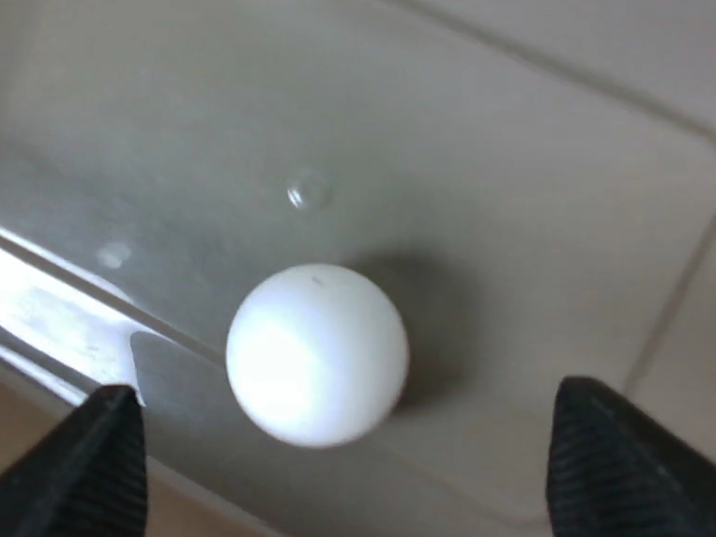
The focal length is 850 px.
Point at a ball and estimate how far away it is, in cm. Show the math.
Location: (315, 342)
Edge pixels: (289, 268), (344, 443)
Size in the image = √((344 - 289)² + (443 - 268)²) = 183 px
True size ≈ 3.7 cm
Depth = focal length × true size / size in the image = 850 × 3.7 / 183 = 17.2 cm
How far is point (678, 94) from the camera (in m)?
0.184
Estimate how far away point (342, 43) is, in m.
0.199
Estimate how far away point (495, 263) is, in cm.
19.3
